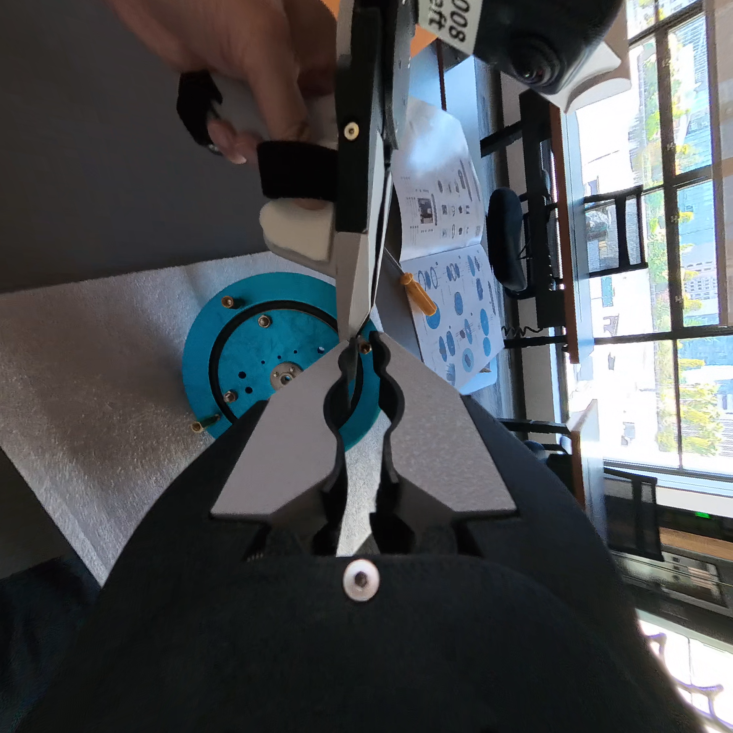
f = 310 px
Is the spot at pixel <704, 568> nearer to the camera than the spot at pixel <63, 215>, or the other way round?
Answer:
The spot at pixel <63, 215>.
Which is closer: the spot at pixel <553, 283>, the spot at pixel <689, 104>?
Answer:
The spot at pixel <553, 283>.
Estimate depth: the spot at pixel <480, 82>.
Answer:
2.7 m.
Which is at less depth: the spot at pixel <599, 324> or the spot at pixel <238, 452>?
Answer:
The spot at pixel <238, 452>.
